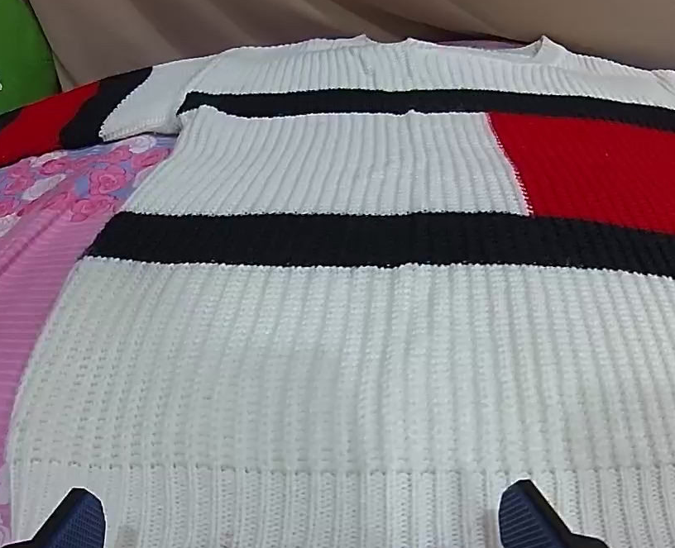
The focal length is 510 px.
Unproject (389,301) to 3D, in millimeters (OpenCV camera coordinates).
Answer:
(20, 10, 193)

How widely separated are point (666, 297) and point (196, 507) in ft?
0.65

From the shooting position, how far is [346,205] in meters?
0.25

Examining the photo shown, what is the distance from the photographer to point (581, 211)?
0.24 meters

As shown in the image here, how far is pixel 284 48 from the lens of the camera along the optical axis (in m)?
0.48

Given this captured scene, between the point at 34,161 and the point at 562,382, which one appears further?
the point at 34,161

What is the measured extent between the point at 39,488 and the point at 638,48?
24.55 inches

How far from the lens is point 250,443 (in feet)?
0.48

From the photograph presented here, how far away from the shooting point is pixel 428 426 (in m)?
0.15

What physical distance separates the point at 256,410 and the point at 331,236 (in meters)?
0.10

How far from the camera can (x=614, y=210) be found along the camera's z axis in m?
0.24

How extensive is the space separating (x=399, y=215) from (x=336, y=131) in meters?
0.11

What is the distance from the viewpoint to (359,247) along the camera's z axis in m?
0.22

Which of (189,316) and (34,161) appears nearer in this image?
(189,316)

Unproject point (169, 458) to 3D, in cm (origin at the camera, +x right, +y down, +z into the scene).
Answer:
(-5.1, 5.6, 14.3)

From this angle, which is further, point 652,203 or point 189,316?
point 652,203

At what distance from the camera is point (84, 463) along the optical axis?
141 mm

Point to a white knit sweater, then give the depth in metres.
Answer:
[383,368], 0.168 metres
